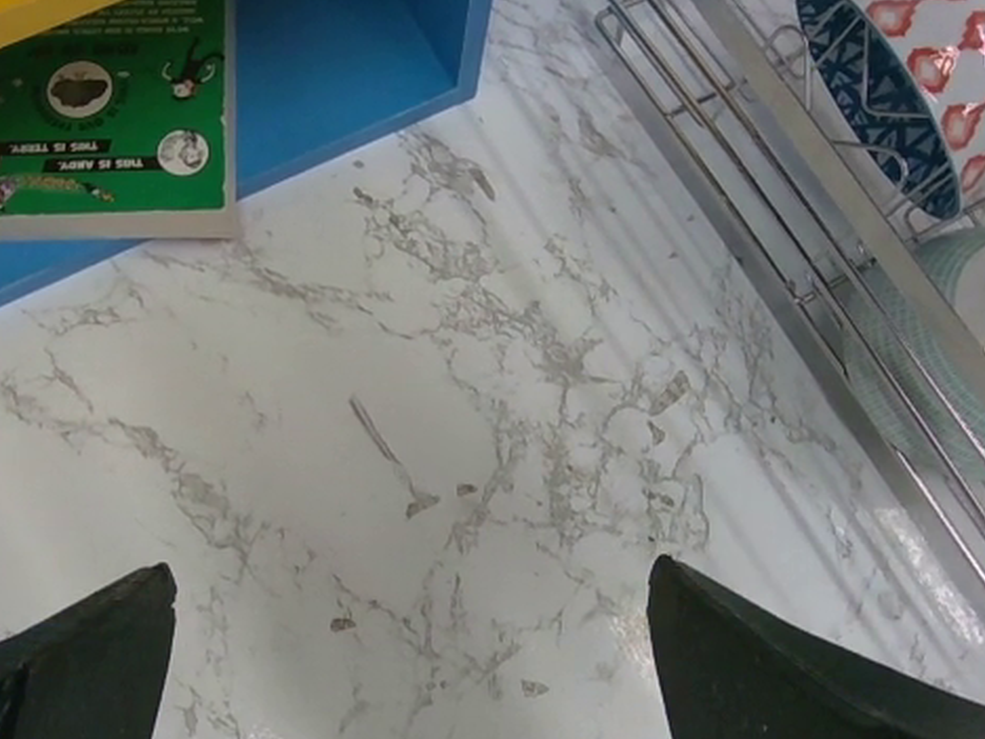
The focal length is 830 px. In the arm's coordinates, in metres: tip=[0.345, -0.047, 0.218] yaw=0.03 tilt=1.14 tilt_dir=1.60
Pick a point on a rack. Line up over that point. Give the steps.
Rack: at (712, 66)
Going straight down, the gripper lands at: (409, 651)
Error right in the picture ≈ 0.156 m
Error up in the picture ≈ 0.297 m
Picture right, in the arm's axes = (cos(yaw), sin(yaw)) = (cos(0.03), sin(0.03)) = (1.000, 0.030)
Picture up, in the arm's axes = (-sin(yaw), cos(yaw)) = (-0.030, 1.000)
Move = error right × picture right + error up × picture up = 0.156 × (1.000, 0.030) + 0.297 × (-0.030, 1.000) = (0.147, 0.302) m
New position = tip + move = (0.345, -0.047) + (0.147, 0.302) = (0.492, 0.255) m
Length of the move = √(0.147² + 0.302²) = 0.336 m
Already lined up (within 0.02 m)? 0.336 ≥ 0.02, so no
